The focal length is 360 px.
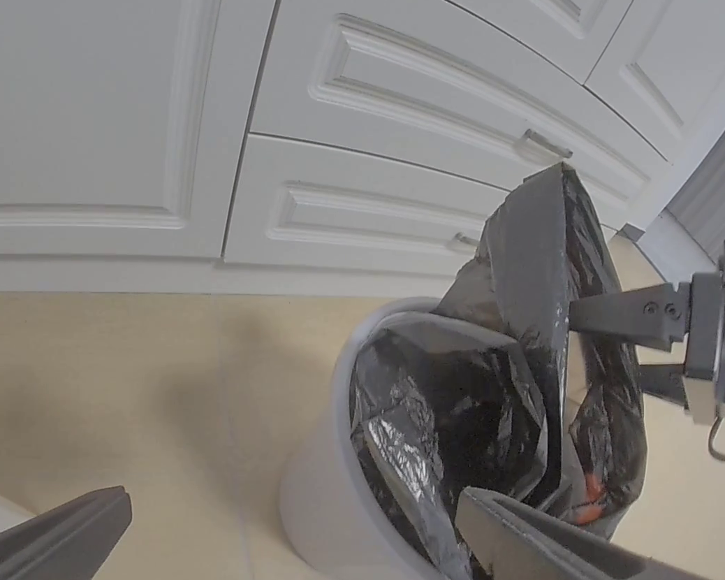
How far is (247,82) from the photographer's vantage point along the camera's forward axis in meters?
0.303

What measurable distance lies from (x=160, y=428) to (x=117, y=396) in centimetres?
6.6

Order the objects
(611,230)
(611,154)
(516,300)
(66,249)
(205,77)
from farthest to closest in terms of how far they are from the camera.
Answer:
(611,230)
(611,154)
(66,249)
(205,77)
(516,300)

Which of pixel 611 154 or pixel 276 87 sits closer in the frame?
pixel 276 87

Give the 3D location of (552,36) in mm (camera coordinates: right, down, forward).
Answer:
(231, -293, 359)

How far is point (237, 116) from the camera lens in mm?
324

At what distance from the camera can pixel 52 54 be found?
205 millimetres

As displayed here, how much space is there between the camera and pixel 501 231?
0.683 ft

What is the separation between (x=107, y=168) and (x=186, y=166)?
84mm

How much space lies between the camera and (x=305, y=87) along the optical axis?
0.328 metres

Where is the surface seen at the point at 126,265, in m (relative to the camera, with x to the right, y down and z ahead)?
(-0.305, -0.036, 0.409)

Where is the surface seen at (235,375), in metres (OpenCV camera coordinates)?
(-0.163, 0.111, 0.439)

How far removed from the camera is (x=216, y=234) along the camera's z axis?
1.388 feet

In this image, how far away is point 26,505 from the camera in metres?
0.225

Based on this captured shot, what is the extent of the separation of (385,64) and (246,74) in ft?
0.449

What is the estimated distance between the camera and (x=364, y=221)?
0.491m

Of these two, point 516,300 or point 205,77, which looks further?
point 205,77

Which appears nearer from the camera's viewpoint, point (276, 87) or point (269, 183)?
point (276, 87)

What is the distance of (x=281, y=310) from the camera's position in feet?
1.794

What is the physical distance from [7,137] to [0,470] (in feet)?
1.141

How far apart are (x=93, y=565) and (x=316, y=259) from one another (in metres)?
0.473

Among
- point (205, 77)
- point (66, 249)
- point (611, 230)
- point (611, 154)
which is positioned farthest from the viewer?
point (611, 230)

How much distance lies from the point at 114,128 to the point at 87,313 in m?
0.263
